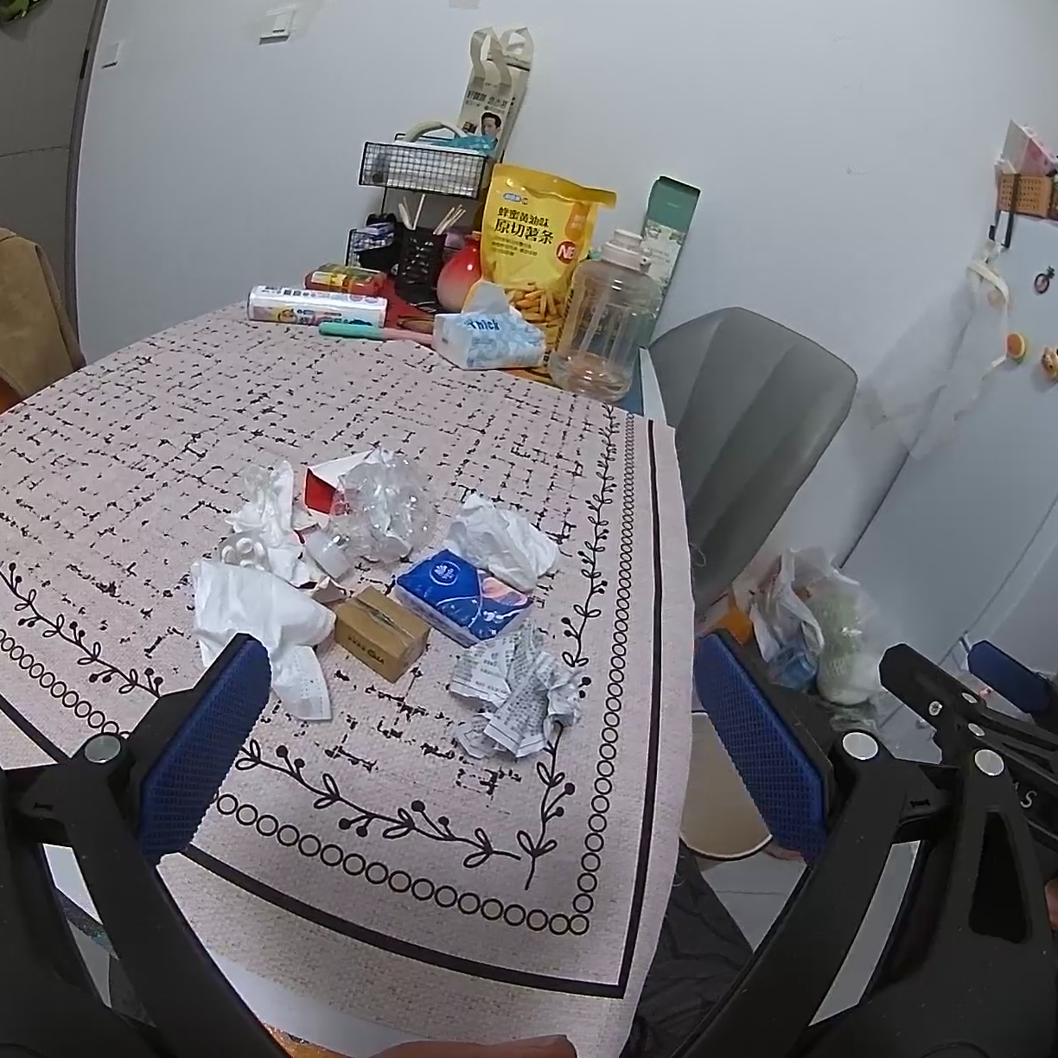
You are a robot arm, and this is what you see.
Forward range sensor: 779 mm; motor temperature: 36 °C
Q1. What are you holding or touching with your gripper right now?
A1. My gripper is open and isn't holding anything.

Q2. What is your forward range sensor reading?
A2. My forward range sensor reads 779 mm.

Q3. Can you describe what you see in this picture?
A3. A table with a patterned cloth holds crumpled paper, plastic and small packages in the middle, with snacks, a bottle and a wire rack near the wall and a grey chair beside it.

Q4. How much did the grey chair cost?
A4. I can't tell from a photo.

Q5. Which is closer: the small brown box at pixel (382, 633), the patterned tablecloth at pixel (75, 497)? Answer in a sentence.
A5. That would be the small brown box.

